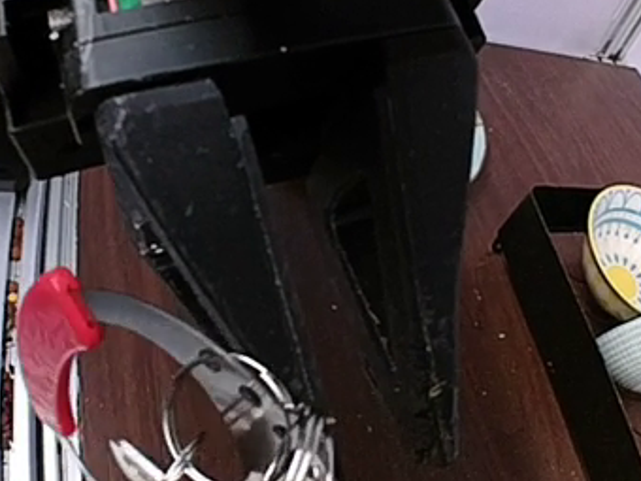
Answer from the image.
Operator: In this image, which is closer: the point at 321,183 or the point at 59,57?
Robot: the point at 59,57
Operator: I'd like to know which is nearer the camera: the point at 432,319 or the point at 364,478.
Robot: the point at 432,319
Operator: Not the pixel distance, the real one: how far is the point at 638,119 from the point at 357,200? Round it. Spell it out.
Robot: sixty-nine centimetres
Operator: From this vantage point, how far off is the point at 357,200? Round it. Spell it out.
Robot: fourteen centimetres
